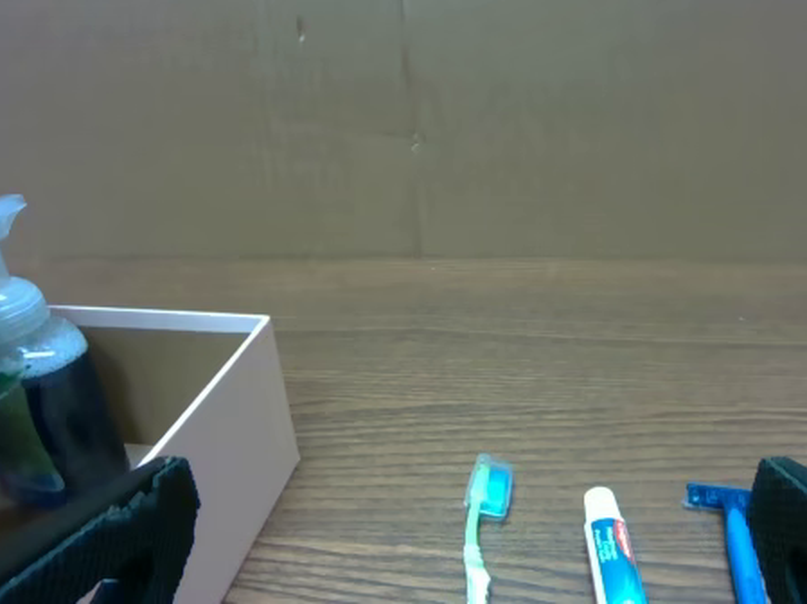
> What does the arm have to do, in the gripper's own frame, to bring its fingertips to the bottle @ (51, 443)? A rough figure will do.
9 inches to the left, 5 inches down, 7 inches forward
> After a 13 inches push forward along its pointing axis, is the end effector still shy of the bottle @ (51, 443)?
No
